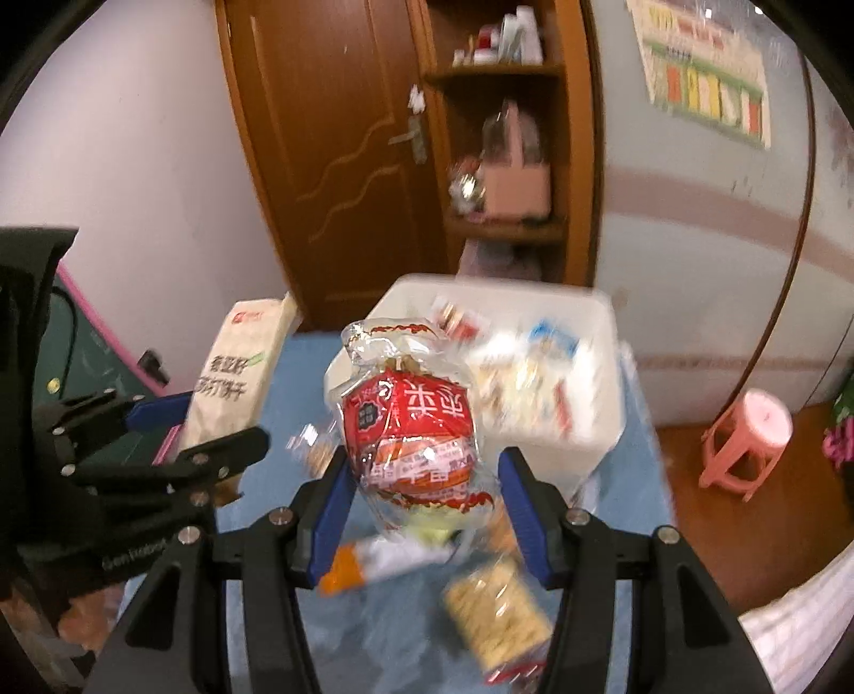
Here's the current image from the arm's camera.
Input: Which of these two is further from the camera: the red snack bag at (404,413), the white bin at (511,305)?
Output: The white bin
Input: How much jaw opening does the red snack bag at (404,413) require? Roughly is fine.
Output: 5 cm
